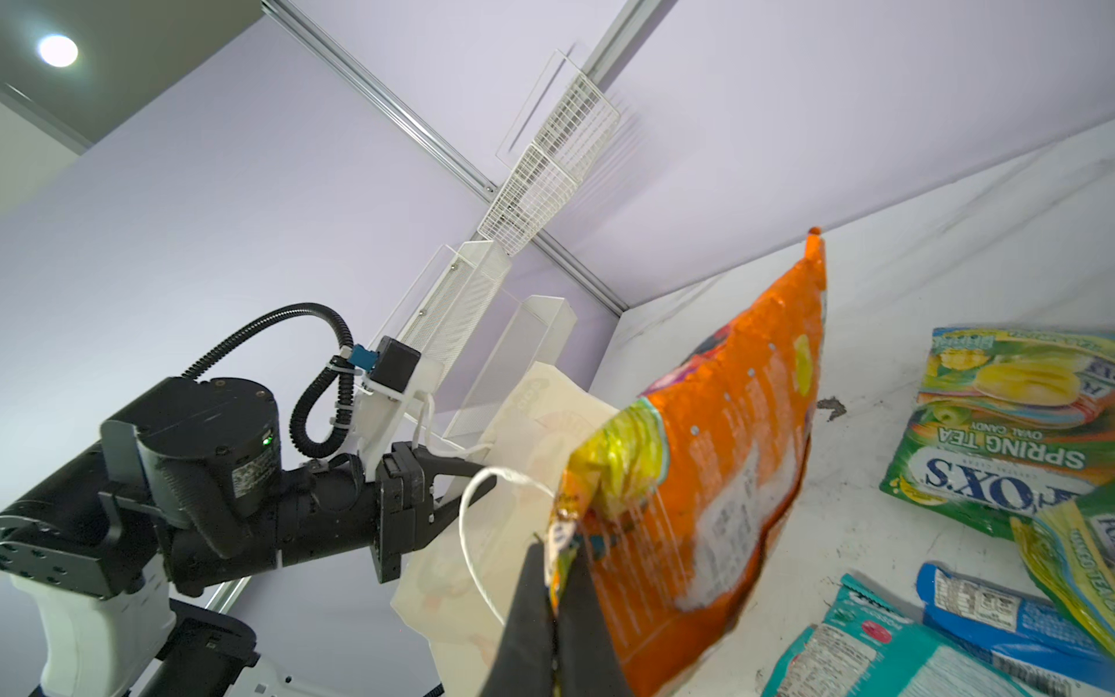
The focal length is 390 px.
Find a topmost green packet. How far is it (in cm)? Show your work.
Pixel: (1008, 439)
Edges: (995, 536), (1002, 329)
Size in the image = √((1002 - 995)² + (536 - 329)²) = 207 px
Actual size ≈ 14.8 cm
Distance from the camera = focal length × actual size / size in the image = 390 × 14.8 / 207 = 27.9 cm
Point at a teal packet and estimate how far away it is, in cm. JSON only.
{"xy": [869, 651], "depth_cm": 25.7}
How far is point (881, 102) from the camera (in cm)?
44.5
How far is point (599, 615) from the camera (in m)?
0.070
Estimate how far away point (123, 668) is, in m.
0.297
